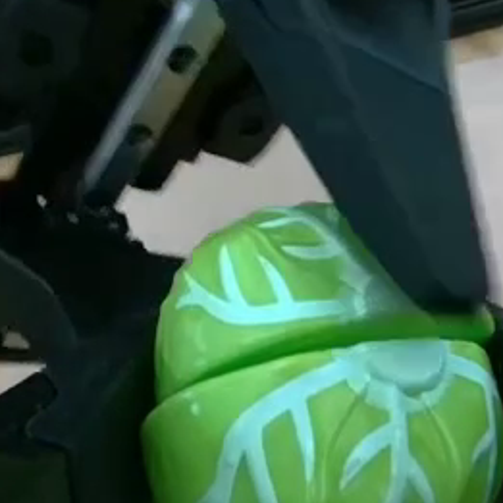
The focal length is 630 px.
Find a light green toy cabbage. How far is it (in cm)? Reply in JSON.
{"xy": [324, 428], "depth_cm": 6.6}
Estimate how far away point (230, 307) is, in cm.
7.8
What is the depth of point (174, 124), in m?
0.141
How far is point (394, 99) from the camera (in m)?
0.078
